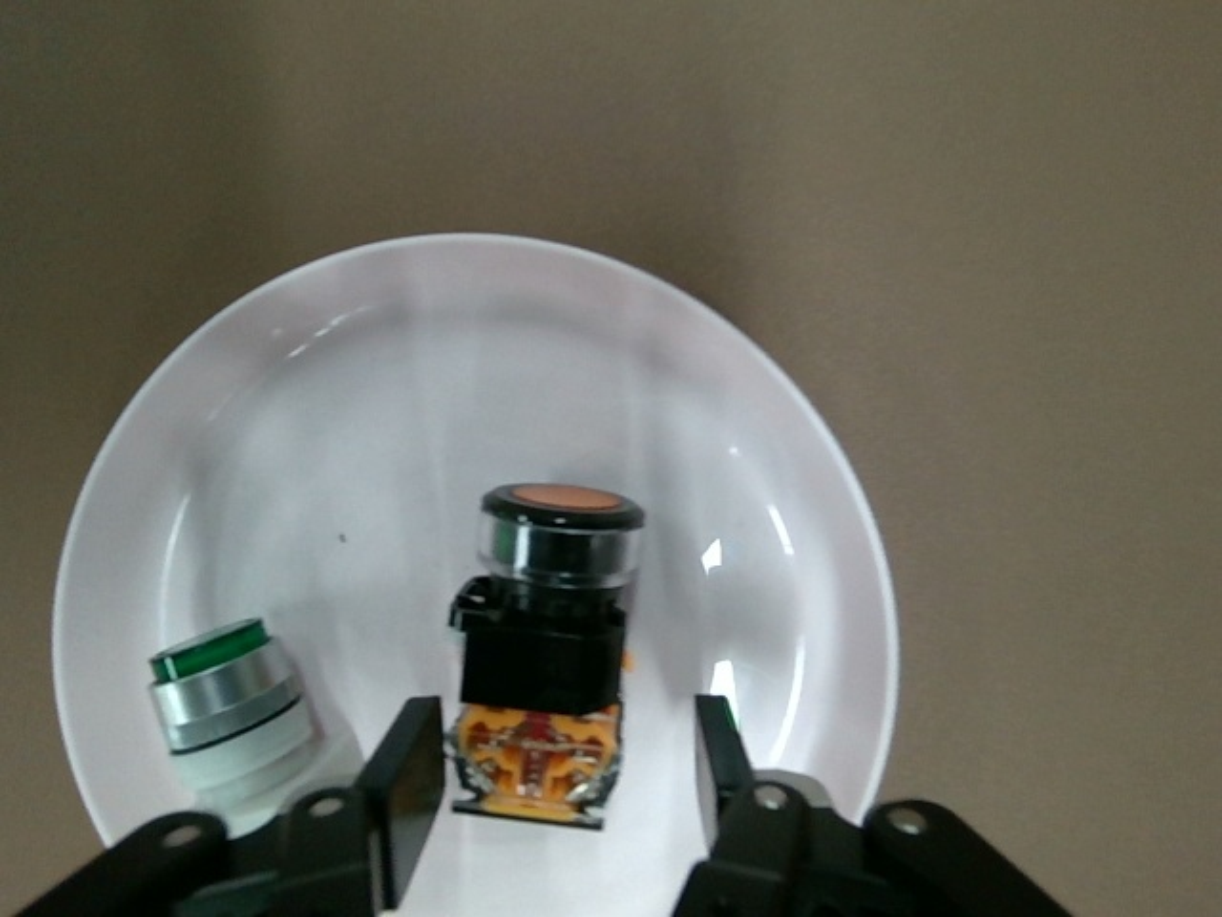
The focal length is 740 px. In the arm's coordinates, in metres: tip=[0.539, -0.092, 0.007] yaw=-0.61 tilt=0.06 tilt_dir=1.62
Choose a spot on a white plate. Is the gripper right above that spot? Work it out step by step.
White plate: pixel (294, 472)
Spot straight below the gripper: (566, 730)
Gap right in the image ≈ -0.063 m
Gap up in the image ≈ 0.057 m
Image right, in the arm's axes = (cos(yaw), sin(yaw)) = (cos(-0.61), sin(-0.61)) = (0.820, -0.573)
Image up, in the arm's axes = (-sin(yaw), cos(yaw)) = (0.573, 0.820)
Move = gap right · image right + gap up · image up = -0.063 · (0.820, -0.573) + 0.057 · (0.573, 0.820) = (-0.019, 0.083) m
New position = tip + move = (0.539, -0.092) + (-0.019, 0.083) = (0.520, -0.009) m
Length of the move = √((-0.019)² + 0.083²) = 0.085 m
Lined up (within 0.02 m)? 0.085 ≥ 0.02, so no
